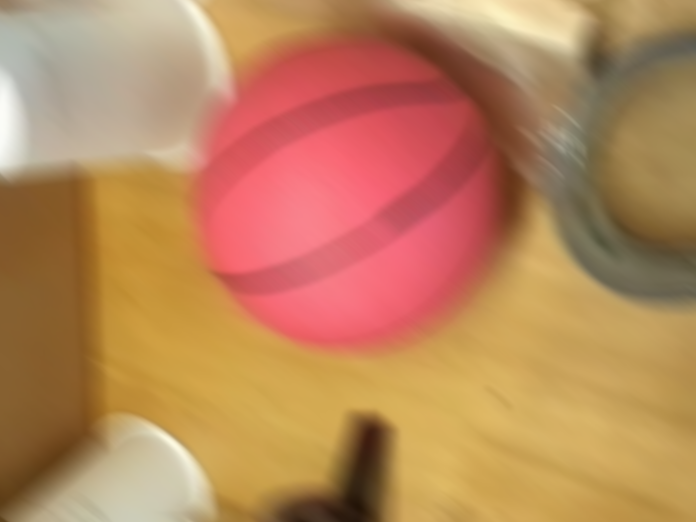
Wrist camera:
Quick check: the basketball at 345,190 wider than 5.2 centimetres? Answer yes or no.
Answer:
Yes
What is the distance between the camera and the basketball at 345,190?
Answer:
24.8 centimetres
